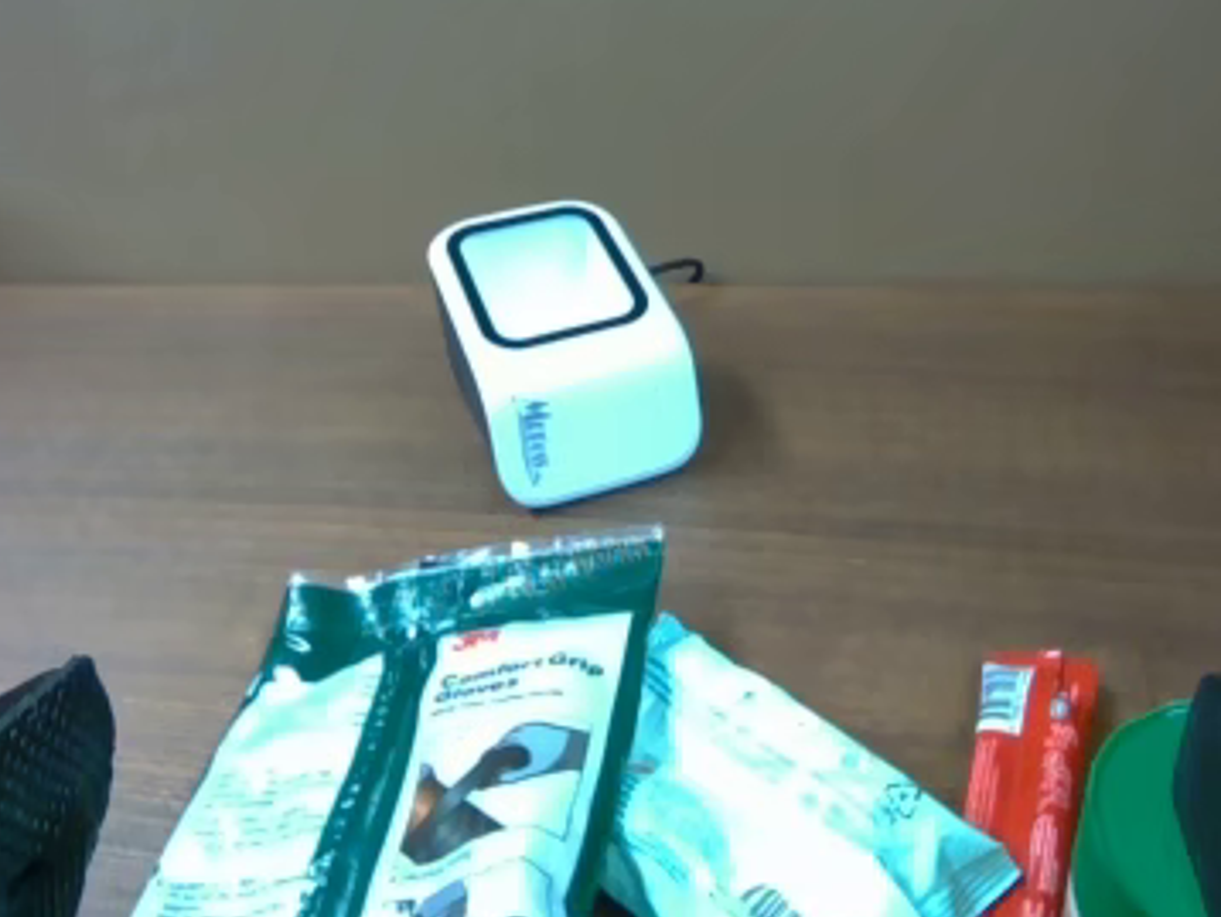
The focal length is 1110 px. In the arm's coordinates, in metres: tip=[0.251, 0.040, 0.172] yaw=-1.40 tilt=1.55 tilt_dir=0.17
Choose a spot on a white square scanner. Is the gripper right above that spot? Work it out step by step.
White square scanner: pixel (561, 322)
Spot straight below the gripper: below the picture
Offset right in the picture ~ -0.044 m
Offset up in the picture ~ 0.339 m
Picture right, in the arm's axes = (cos(yaw), sin(yaw)) = (cos(-1.40), sin(-1.40)) = (0.170, -0.985)
Picture up, in the arm's axes = (-sin(yaw), cos(yaw)) = (0.985, 0.170)
Move = offset right * picture right + offset up * picture up = -0.044 * (0.170, -0.985) + 0.339 * (0.985, 0.170) = (0.326, 0.101) m
Goal = tip + move = (0.251, 0.040) + (0.326, 0.101) = (0.577, 0.141) m
Distance to move = sqrt(0.326**2 + 0.101**2) = 0.341 m
Lined up (within 0.02 m)? 0.341 >= 0.02, so no
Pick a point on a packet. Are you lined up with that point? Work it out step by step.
Packet: pixel (400, 813)
Spot straight below the gripper: below the picture
Offset right in the picture ~ -0.075 m
Offset up in the picture ~ 0.132 m
Picture right, in the arm's axes = (cos(yaw), sin(yaw)) = (cos(-1.40), sin(-1.40)) = (0.170, -0.985)
Picture up, in the arm's axes = (-sin(yaw), cos(yaw)) = (0.985, 0.170)
Move = offset right * picture right + offset up * picture up = -0.075 * (0.170, -0.985) + 0.132 * (0.985, 0.170) = (0.117, 0.096) m
Goal = tip + move = (0.251, 0.040) + (0.117, 0.096) = (0.368, 0.136) m
Distance to move = sqrt(0.117**2 + 0.096**2) = 0.151 m
Lined up (within 0.02 m)? 0.151 >= 0.02, so no
